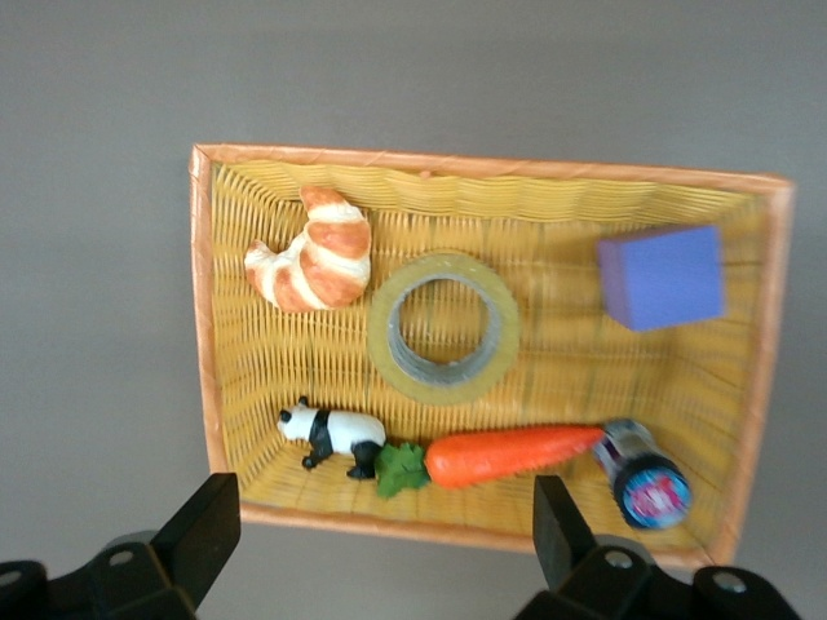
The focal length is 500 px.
Is the tape too wide for a parallel gripper with a 40 millimeters stroke? yes
Across the image, toward the basket at <530, 218>, which way does the croissant need to go? Left or right? right
Compared with the tape, is the croissant down or up in the picture? up
With respect to the image's vertical axis, is the tape displaced down or up from the basket at <530, 218>? down
